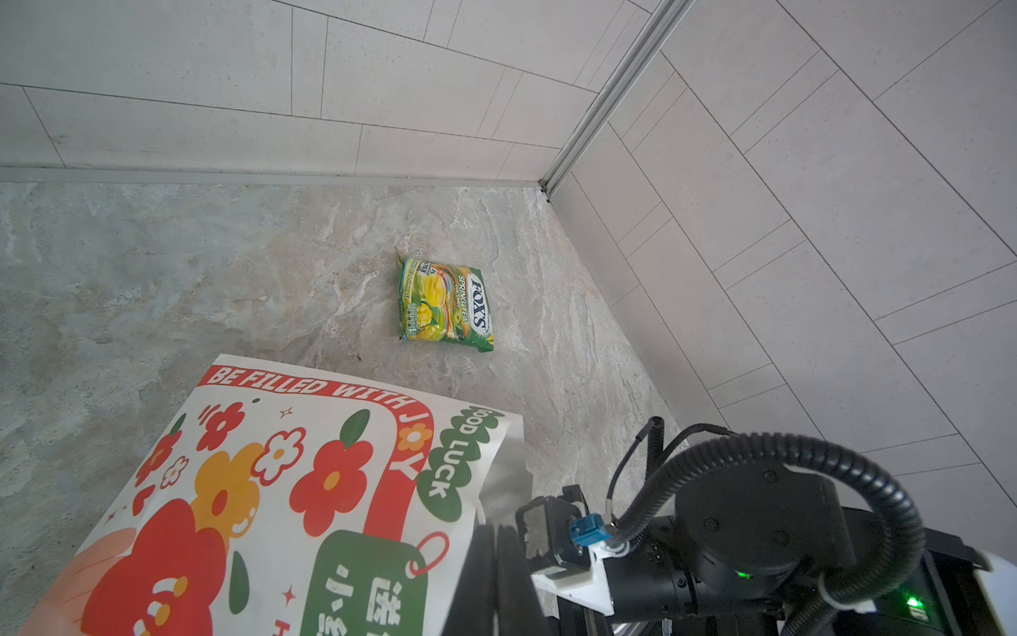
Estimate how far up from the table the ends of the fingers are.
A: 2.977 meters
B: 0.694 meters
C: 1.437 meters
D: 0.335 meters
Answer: D
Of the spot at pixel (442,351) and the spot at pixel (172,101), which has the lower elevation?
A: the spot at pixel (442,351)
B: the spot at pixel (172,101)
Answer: A
